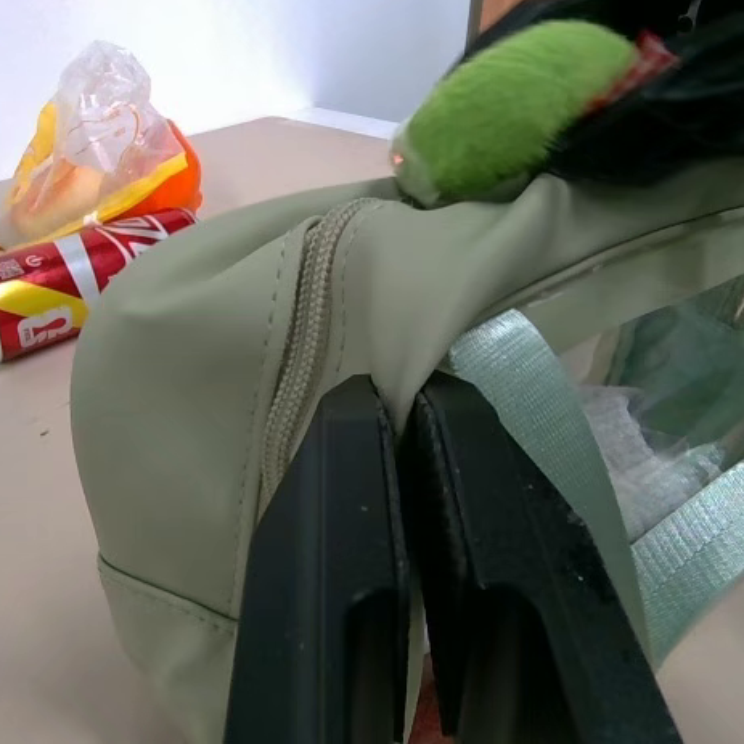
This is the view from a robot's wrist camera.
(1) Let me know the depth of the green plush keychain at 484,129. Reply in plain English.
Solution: Depth: 11.6 centimetres.
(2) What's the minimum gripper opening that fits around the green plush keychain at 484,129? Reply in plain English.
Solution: The green plush keychain at 484,129: about 2.2 centimetres.
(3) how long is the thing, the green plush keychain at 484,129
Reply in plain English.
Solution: Somewhere around 4.5 centimetres.
